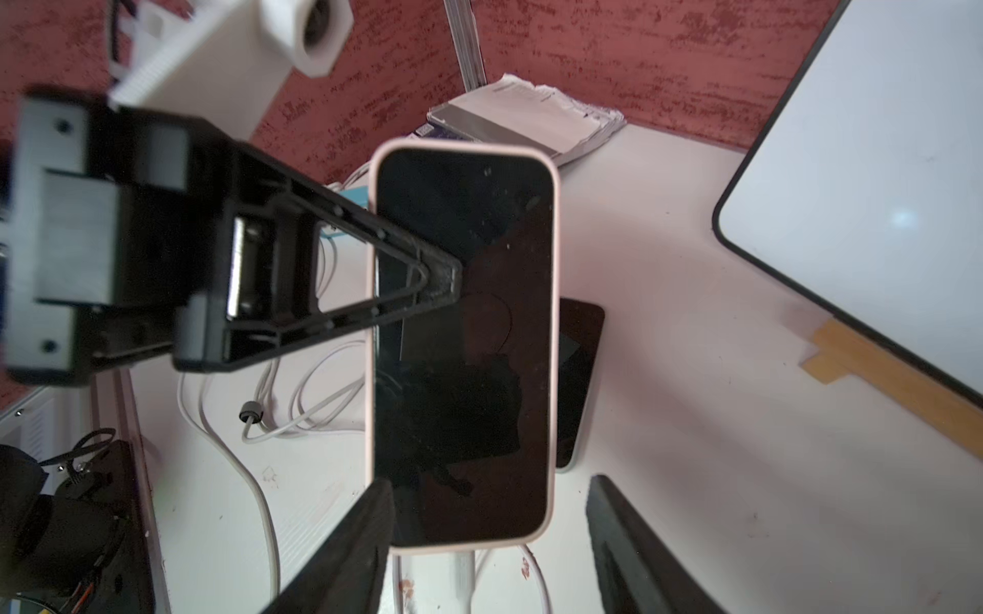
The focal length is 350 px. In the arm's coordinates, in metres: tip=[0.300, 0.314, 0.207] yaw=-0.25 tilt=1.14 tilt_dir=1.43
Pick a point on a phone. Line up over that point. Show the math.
Phone: pixel (462, 365)
Where the gripper would land: (520, 528)
Error right in the picture ≈ -0.013 m
Error up in the picture ≈ 0.046 m
Picture right, in the arm's axes = (cos(yaw), sin(yaw)) = (cos(-0.25), sin(-0.25)) = (0.969, -0.247)
Picture up, in the arm's axes = (-sin(yaw), cos(yaw)) = (0.247, 0.969)
Move = error right * picture right + error up * picture up = -0.013 * (0.969, -0.247) + 0.046 * (0.247, 0.969) = (-0.001, 0.048) m
Goal = tip + move = (0.300, 0.314) + (-0.001, 0.048) = (0.299, 0.362) m
Length of the move = sqrt((-0.001)^2 + 0.048^2) = 0.048 m
Lined up to begin with (within 0.02 m)? 0.048 >= 0.02, so no
